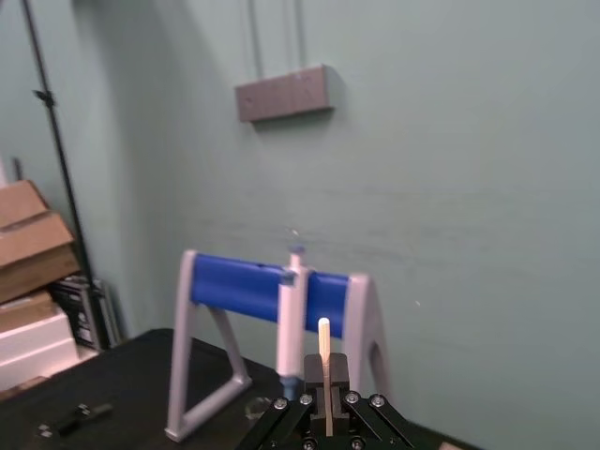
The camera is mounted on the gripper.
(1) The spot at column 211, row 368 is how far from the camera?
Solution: Approximately 73.8 centimeters.
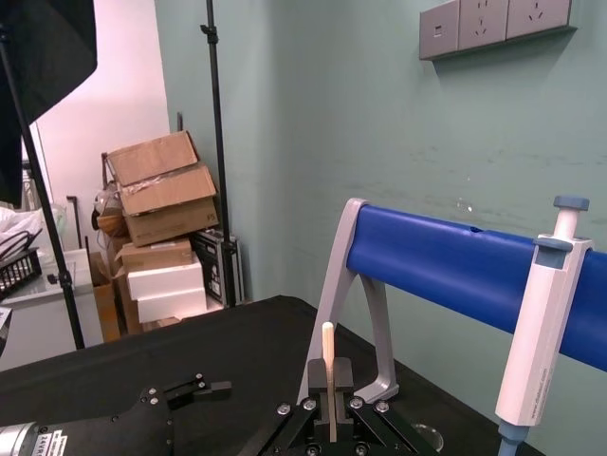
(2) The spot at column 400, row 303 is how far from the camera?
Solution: Approximately 94.9 centimeters.
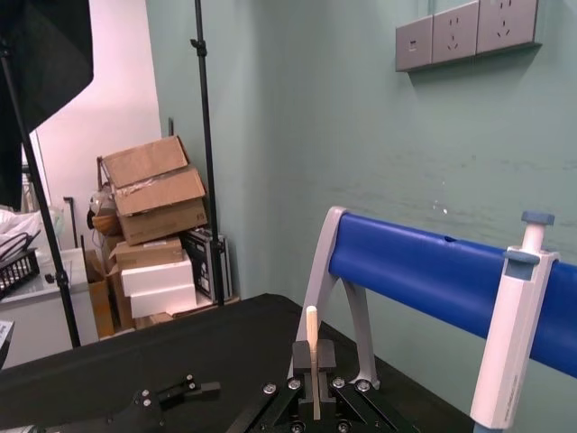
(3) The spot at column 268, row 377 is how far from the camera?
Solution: Approximately 54.2 centimeters.
